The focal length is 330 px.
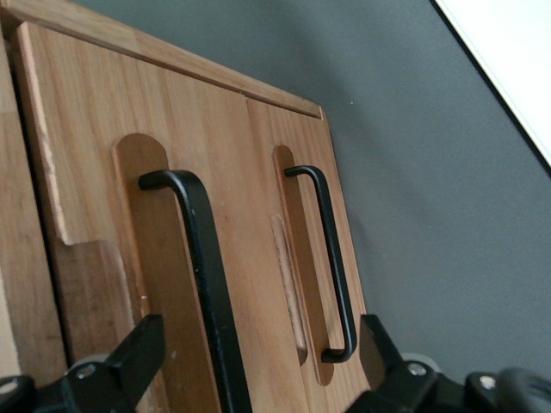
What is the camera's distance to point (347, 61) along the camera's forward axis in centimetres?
37.9

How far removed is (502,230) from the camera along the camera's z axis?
0.320m

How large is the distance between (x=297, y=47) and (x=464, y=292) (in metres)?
0.339

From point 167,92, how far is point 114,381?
5.69 inches

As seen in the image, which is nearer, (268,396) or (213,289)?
(213,289)

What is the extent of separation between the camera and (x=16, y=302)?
112 millimetres

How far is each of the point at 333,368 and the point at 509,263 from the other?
19.9 centimetres

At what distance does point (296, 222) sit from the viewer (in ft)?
0.920

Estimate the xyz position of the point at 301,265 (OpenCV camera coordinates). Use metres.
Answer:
(0.019, 0.049, 0.276)

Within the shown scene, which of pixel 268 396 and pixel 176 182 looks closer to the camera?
pixel 176 182

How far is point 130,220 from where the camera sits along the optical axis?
0.484 feet

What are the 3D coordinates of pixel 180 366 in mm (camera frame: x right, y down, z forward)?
(-44, 72, 147)

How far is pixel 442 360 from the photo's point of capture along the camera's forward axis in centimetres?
36.1

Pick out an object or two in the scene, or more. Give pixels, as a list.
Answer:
- wide black wire handle [199, 249]

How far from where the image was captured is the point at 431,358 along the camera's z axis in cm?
36.7

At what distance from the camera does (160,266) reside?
152 mm

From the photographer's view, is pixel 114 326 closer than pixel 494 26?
Yes

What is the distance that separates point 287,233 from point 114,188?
0.151 meters
